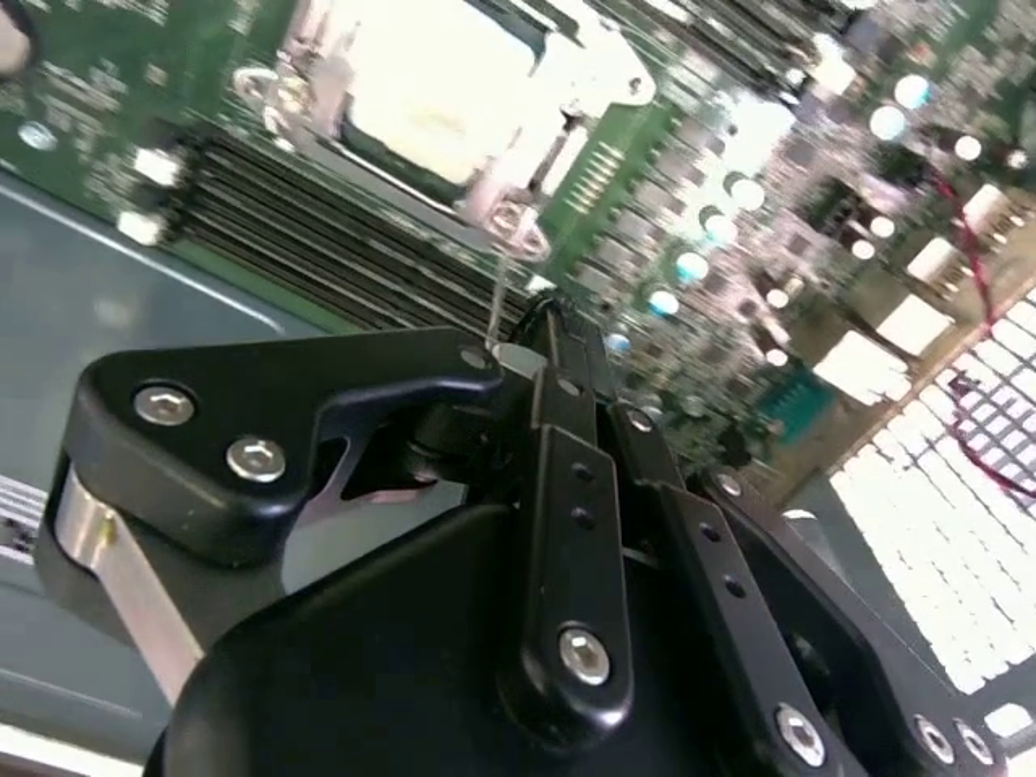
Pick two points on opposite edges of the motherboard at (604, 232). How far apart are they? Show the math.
Physical size ~ 26.2 cm
Opposite edges: (122, 232), (1010, 232)
Size in pixels = 1010 - 122 = 888 px
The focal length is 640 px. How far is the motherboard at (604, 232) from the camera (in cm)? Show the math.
Distance from the camera = focal length * physical size / size in pixels = 640 * 26.2 / 888 = 18.9 cm
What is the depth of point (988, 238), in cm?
18.7
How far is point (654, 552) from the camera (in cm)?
9.7
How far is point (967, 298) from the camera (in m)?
0.189
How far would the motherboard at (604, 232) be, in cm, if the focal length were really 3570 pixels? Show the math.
Distance from the camera = focal length * physical size / size in pixels = 3570 * 26.2 / 888 = 105.3 cm
